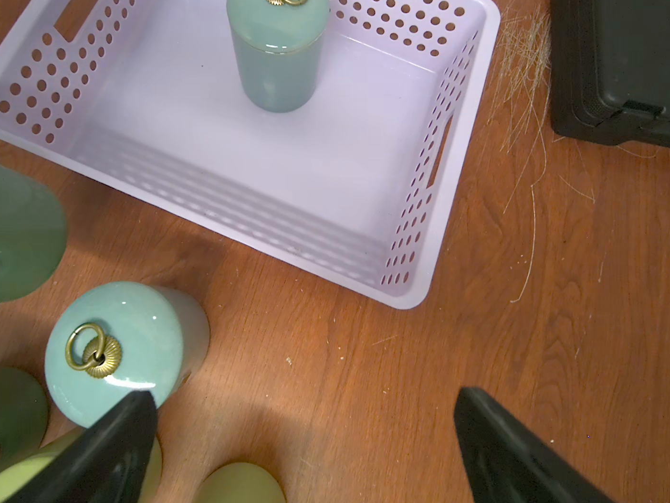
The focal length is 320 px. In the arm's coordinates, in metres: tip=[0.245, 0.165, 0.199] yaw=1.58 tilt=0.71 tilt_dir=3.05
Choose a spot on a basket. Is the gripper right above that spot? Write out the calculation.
Basket: at (285, 175)
Spot straight below the gripper: (290, 347)
Error right in the picture ≈ -0.010 m
Error up in the picture ≈ 0.146 m
Picture right, in the arm's axes = (cos(yaw), sin(yaw)) = (cos(1.58), sin(1.58)) = (-0.009, 1.000)
Picture up, in the arm's axes = (-sin(yaw), cos(yaw)) = (-1.000, -0.009)
Move = error right · picture right + error up · picture up = -0.010 · (-0.009, 1.000) + 0.146 · (-1.000, -0.009) = (-0.146, -0.011) m
New position = tip + move = (0.245, 0.165) + (-0.146, -0.011) = (0.099, 0.154) m
Length of the move = √((-0.146)² + (-0.011)²) = 0.146 m
Lined up (within 0.02 m)? 0.146 ≥ 0.02, so no
